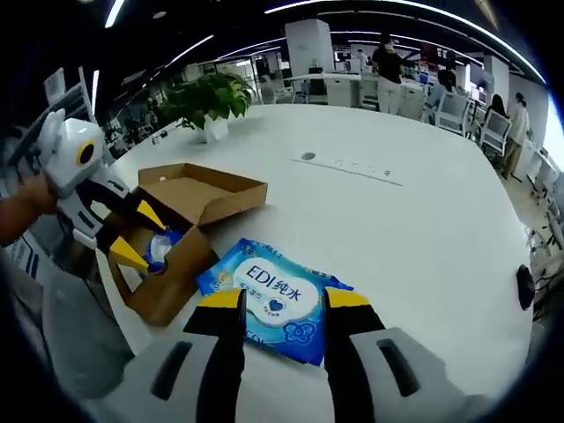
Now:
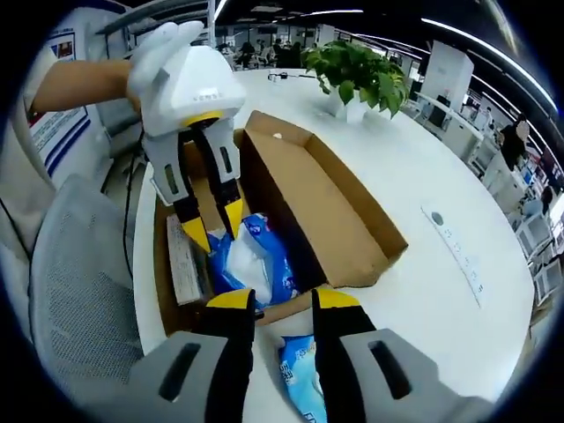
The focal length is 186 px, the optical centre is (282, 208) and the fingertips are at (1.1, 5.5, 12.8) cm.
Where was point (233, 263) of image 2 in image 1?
[157, 255]
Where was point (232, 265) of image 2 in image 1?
[156, 258]
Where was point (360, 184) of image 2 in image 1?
[228, 174]
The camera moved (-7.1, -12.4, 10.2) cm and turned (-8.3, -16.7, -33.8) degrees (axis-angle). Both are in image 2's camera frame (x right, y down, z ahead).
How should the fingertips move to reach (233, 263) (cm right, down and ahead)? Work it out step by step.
Same point in image 1: (157, 255)
Lens distortion: too large to triangulate
Depth by eye ≈ 18.9 cm
Right of the camera ≈ -5.3 cm
Down from the camera ≈ 6.0 cm
From the fingertips = (right, down, depth) - fingertips = (-5.3, 6.0, 18.9) - (1.1, 5.5, 12.8) = (-6.4, 0.5, 6.1) cm
Would closing now pinch that exact spot? no
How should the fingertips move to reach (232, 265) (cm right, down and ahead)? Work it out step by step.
Same point in image 1: (156, 258)
Lens distortion: too large to triangulate
Depth by eye ≈ 18.7 cm
Right of the camera ≈ -5.4 cm
Down from the camera ≈ 6.1 cm
From the fingertips = (right, down, depth) - fingertips = (-5.4, 6.1, 18.7) - (1.1, 5.5, 12.8) = (-6.5, 0.6, 5.9) cm
Would closing now pinch that exact spot? no
